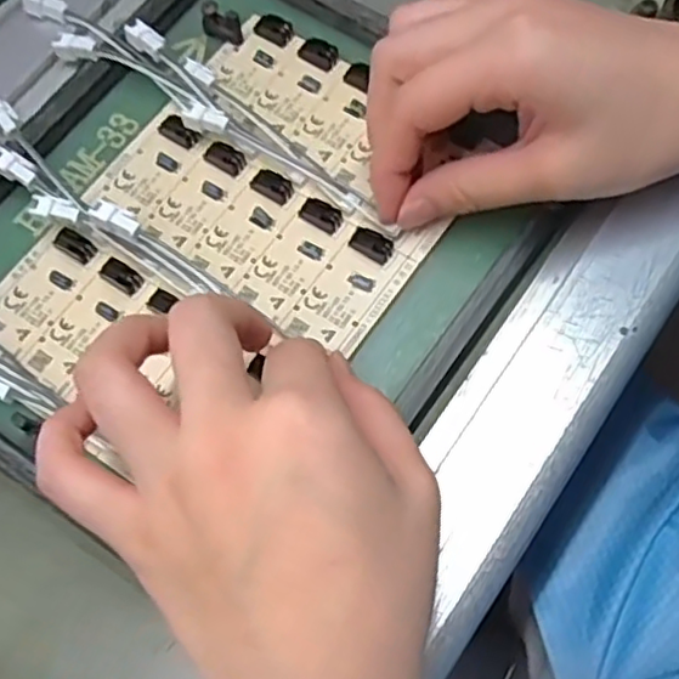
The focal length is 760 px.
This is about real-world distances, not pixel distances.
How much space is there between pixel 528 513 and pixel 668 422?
278 millimetres

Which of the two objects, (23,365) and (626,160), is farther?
(23,365)

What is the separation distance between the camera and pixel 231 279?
0.299 meters

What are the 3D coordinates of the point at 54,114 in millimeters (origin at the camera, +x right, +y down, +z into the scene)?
(-117, -91, 326)

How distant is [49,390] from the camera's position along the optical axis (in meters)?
0.279

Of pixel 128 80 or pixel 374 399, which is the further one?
pixel 128 80

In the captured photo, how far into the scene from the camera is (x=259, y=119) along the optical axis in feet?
1.076

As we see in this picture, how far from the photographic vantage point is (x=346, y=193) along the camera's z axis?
309 millimetres

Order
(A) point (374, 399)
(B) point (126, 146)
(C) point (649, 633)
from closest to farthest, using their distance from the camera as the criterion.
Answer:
(A) point (374, 399) < (B) point (126, 146) < (C) point (649, 633)

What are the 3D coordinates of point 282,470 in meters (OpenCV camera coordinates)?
(-0.014, 0.033, 0.188)

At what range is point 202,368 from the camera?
8.13 inches

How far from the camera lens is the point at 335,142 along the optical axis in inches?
12.76

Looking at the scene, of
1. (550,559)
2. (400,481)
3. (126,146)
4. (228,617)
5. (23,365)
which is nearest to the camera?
(228,617)

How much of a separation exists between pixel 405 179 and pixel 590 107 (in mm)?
68

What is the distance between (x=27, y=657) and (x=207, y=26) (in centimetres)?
30.1

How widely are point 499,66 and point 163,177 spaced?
5.63 inches

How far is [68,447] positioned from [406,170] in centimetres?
15.1

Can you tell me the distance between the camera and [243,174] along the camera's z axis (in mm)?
316

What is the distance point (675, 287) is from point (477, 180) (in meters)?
0.084

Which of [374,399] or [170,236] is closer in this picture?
[374,399]

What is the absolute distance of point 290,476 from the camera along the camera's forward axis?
188 millimetres

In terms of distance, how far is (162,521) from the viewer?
19.8 centimetres

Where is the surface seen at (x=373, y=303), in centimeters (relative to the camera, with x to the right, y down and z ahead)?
(1.3, -1.3, 29.2)
